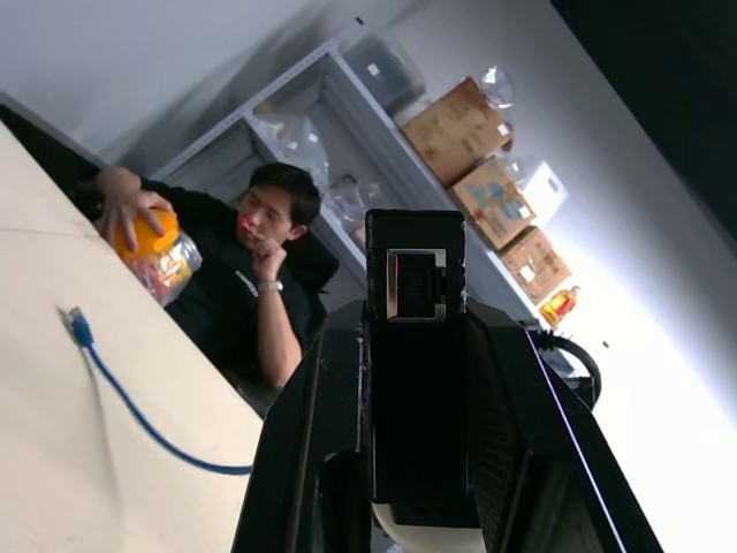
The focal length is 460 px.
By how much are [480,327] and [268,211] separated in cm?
107.4

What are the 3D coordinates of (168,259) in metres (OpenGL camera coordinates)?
(-0.353, 0.032, -0.794)

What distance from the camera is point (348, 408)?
0.064 meters

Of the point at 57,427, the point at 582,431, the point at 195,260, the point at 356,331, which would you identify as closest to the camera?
the point at 582,431

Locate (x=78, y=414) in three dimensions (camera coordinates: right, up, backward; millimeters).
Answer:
(-203, -95, -312)

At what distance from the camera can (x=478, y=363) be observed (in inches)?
3.31

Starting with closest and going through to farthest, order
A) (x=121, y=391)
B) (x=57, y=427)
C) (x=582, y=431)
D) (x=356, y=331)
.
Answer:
(x=582, y=431) → (x=356, y=331) → (x=57, y=427) → (x=121, y=391)

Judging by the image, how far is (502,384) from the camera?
6.9cm

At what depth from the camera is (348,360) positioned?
0.074 meters

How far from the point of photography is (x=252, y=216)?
3.635ft

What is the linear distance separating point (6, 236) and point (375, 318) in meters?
0.441

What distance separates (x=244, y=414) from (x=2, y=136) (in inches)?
18.59

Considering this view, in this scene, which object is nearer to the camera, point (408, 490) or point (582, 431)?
point (582, 431)

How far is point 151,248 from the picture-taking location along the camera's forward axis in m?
0.772

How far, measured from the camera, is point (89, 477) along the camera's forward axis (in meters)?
0.277

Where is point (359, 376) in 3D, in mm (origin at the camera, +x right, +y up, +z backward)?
(-1, -15, -71)

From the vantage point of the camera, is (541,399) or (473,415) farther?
(473,415)

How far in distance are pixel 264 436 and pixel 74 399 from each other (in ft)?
1.081

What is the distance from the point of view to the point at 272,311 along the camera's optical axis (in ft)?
3.387

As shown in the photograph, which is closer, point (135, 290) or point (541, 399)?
point (541, 399)

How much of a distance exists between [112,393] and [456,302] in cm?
36.5

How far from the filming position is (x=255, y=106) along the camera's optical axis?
1.489 meters
